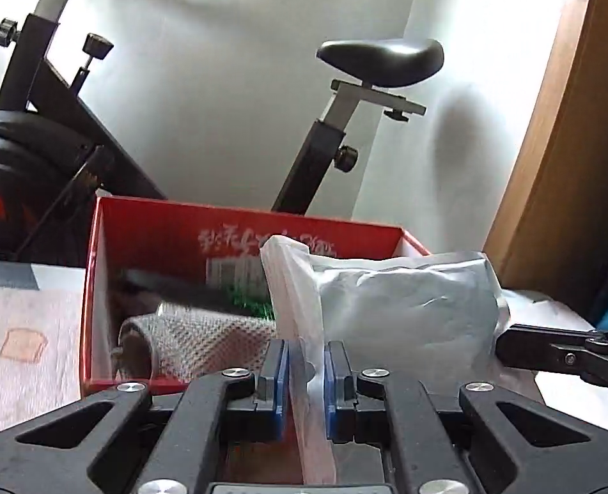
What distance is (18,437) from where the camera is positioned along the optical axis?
2.70 inches

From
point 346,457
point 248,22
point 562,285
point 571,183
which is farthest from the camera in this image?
point 248,22

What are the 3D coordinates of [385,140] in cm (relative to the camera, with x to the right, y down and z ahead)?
(21.0, -27.5, 121.0)

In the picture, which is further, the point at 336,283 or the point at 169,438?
the point at 336,283

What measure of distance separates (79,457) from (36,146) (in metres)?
0.83

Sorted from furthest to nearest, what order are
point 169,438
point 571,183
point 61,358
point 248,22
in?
1. point 248,22
2. point 571,183
3. point 61,358
4. point 169,438

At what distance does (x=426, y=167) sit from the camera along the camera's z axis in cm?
102.0

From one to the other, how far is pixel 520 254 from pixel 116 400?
79.1cm

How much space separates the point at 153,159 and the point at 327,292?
1.03 m

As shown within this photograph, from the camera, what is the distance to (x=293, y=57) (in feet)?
3.61

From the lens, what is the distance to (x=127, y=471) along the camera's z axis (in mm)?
76

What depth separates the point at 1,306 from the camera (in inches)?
15.68

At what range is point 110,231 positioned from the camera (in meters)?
0.39

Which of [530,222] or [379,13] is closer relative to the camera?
[530,222]

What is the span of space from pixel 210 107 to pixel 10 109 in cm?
49.8

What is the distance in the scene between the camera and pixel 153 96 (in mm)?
1050

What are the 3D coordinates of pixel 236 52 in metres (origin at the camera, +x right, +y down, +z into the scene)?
(-0.159, -0.459, 1.061)

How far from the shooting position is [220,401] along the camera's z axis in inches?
3.65

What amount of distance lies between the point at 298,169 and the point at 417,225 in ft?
0.99

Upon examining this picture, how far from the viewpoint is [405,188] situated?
1.10 m

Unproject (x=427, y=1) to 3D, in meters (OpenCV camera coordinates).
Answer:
(0.305, -0.604, 1.043)

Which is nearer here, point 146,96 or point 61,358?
point 61,358

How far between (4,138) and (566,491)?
0.91m
